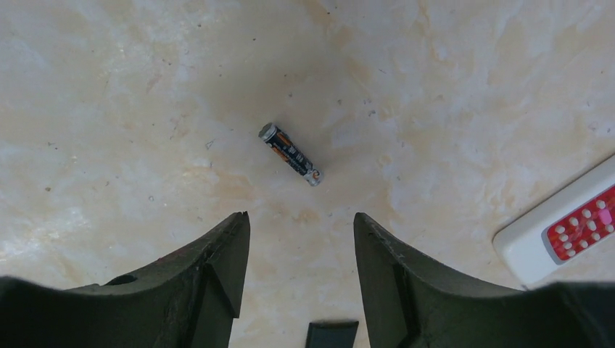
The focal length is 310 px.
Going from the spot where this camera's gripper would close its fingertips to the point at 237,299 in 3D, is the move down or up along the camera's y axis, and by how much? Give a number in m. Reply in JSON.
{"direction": "down", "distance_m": 0.028}

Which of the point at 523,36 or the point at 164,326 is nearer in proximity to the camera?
the point at 164,326

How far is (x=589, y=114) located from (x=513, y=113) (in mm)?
54

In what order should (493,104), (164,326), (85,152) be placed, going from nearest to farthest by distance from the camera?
(164,326)
(85,152)
(493,104)

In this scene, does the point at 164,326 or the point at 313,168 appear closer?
the point at 164,326

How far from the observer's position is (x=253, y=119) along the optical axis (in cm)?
16.2

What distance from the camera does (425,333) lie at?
6.1cm

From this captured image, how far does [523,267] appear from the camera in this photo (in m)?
0.223

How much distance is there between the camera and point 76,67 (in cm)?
13.9

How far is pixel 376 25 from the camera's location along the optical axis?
15.0 centimetres

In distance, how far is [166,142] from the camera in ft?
0.526

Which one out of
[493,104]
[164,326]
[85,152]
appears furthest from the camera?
[493,104]

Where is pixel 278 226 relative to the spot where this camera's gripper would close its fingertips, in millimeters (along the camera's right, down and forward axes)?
(-14, 11, 45)

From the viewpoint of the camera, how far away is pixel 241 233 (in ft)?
0.427

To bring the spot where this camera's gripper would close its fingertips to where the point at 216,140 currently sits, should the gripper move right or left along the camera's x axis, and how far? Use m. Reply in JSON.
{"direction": "left", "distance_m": 0.044}

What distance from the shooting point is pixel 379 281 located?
0.098 m

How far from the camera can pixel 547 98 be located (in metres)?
0.182

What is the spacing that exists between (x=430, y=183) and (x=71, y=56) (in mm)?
200

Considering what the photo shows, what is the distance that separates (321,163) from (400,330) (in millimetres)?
113

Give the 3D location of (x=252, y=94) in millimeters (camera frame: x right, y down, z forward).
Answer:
(-27, -41, 156)

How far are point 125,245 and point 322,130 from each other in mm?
133

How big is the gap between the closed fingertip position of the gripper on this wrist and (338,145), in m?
0.051

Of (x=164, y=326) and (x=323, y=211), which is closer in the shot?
(x=164, y=326)

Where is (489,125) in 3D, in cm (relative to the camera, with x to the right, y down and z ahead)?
(10.8, -3.0, 18.5)

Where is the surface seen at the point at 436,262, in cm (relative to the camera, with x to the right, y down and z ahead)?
(3.7, 2.5, 8.9)

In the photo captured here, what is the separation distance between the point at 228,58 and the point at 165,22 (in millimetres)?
30

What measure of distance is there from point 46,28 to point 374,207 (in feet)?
0.611
